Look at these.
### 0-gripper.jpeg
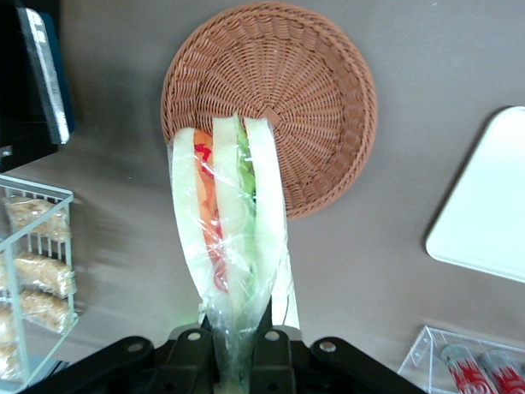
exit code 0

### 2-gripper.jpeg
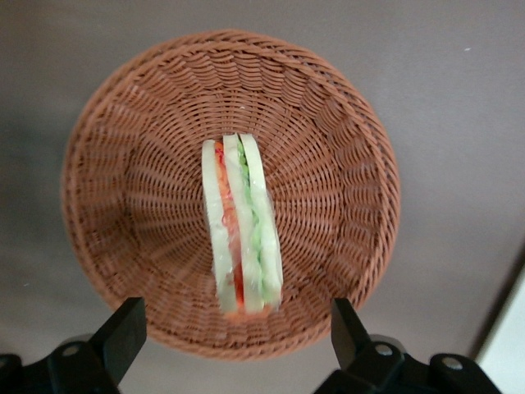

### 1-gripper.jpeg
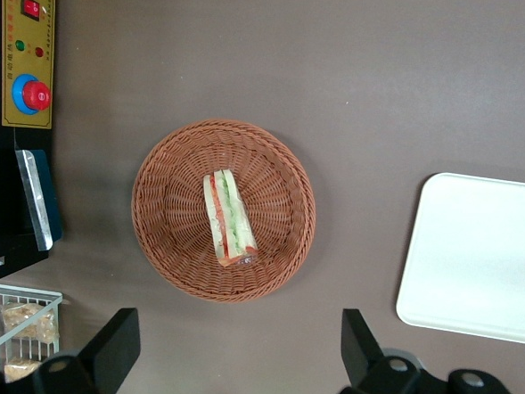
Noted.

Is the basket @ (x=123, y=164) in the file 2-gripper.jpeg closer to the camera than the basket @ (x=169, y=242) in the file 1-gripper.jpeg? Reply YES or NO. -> YES.
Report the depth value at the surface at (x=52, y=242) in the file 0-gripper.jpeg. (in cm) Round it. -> 62
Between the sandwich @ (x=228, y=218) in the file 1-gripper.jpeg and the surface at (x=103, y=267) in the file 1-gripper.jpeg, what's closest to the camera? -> sandwich @ (x=228, y=218) in the file 1-gripper.jpeg
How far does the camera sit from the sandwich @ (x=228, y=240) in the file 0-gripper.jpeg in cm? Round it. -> 14
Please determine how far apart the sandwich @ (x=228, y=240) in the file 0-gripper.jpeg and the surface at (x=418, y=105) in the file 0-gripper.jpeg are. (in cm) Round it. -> 43
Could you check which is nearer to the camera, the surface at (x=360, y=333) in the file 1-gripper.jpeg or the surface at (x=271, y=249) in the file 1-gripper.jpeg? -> surface at (x=360, y=333) in the file 1-gripper.jpeg
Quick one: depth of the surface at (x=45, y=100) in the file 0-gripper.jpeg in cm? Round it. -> 40
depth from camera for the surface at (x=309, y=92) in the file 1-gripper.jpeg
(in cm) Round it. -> 54
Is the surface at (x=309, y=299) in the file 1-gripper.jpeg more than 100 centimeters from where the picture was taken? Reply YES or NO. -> NO.
